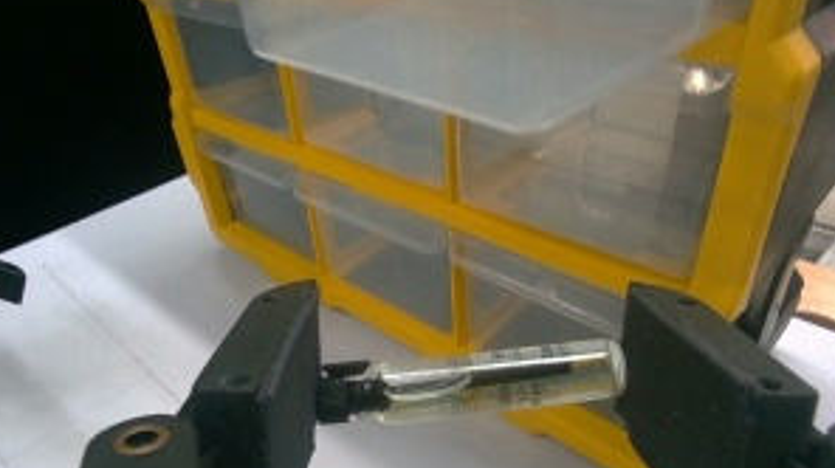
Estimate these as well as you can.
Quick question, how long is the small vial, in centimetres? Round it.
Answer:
4 cm
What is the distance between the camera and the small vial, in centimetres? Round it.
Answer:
8 cm
